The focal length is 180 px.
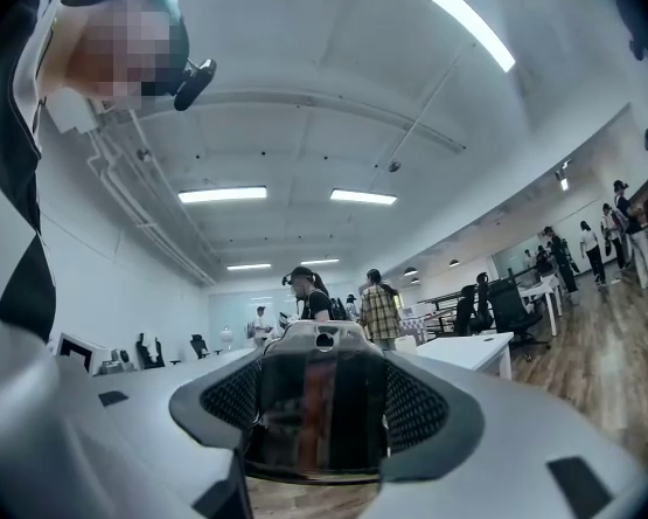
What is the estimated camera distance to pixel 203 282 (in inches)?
202.00

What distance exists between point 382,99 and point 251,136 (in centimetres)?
185.8

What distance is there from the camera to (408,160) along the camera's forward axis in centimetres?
299.9

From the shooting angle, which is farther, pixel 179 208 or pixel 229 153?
pixel 179 208

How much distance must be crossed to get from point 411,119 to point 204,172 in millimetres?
3375

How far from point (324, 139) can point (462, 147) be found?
2581 millimetres

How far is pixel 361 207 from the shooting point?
4.431 metres

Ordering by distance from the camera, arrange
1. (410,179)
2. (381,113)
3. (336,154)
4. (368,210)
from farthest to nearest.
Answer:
(368,210), (410,179), (336,154), (381,113)

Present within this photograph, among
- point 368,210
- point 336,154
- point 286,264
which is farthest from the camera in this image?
point 286,264

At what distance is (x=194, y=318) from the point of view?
4158 mm

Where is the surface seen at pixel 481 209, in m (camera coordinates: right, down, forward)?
(2.743, -0.868, 2.420)

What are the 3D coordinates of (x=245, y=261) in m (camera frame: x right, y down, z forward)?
(-2.600, 0.057, 5.572)

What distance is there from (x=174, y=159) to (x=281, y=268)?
4.451 meters

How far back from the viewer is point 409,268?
619.5 cm

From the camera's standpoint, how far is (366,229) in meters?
5.720

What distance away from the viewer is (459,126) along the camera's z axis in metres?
2.078

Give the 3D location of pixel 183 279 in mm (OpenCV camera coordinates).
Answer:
(-3788, 548, 4014)

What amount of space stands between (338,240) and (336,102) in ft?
14.989

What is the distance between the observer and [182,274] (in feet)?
13.151

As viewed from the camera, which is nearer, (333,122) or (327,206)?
(333,122)

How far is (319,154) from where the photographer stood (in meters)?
2.722

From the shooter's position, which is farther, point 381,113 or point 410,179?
point 410,179

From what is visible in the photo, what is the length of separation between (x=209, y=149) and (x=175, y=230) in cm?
217.8
